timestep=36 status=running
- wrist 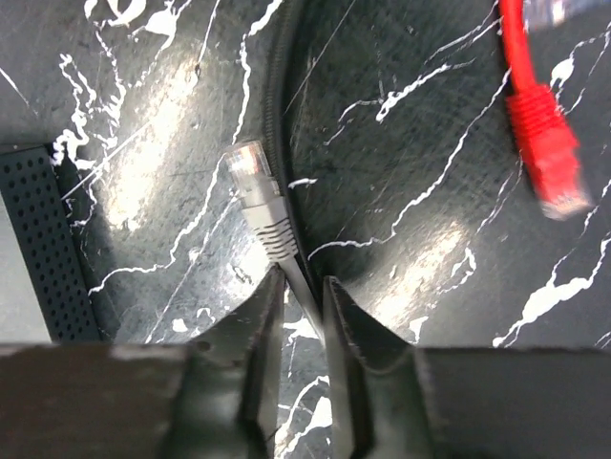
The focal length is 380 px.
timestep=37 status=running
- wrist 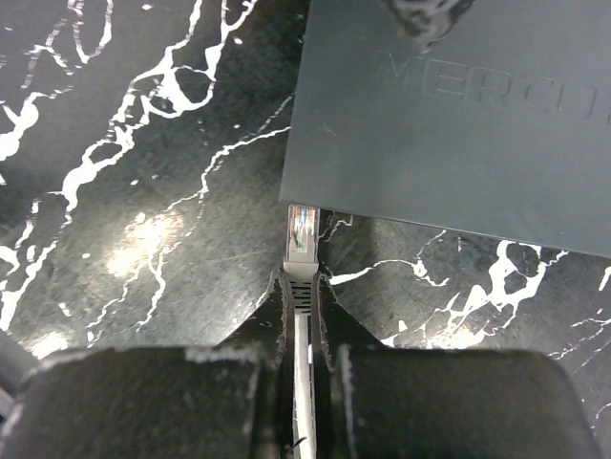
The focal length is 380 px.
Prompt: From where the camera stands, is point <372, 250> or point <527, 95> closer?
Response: point <527, 95>

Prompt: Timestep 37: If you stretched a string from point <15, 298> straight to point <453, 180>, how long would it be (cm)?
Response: about 18.9 centimetres

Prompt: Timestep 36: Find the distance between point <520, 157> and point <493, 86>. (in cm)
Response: about 2.6 centimetres

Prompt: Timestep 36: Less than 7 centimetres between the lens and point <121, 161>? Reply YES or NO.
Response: NO

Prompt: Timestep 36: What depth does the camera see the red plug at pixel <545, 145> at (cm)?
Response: about 11.9 centimetres

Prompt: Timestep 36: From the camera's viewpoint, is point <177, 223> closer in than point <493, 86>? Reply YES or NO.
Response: NO

